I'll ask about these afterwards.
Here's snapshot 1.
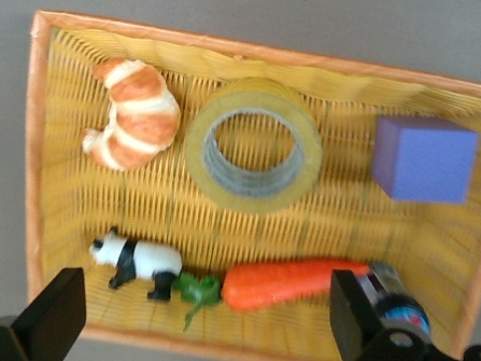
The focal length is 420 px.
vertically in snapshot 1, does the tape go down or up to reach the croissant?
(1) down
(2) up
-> 2
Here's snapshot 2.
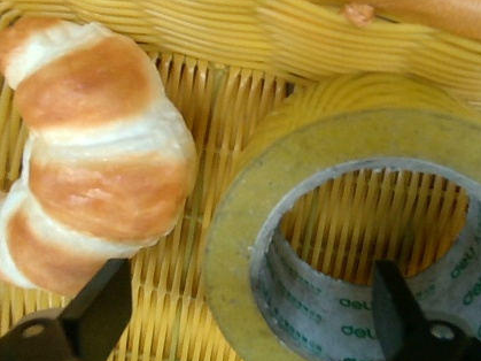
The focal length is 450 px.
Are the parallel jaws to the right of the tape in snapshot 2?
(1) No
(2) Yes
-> 1
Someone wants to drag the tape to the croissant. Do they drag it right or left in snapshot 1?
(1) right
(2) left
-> 2
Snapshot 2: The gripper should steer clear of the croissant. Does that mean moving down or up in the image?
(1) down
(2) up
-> 1
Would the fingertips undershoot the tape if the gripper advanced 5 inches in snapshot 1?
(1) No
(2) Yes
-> 2
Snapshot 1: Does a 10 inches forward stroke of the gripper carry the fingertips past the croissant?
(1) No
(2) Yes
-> 2
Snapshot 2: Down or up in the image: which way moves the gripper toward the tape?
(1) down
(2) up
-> 2
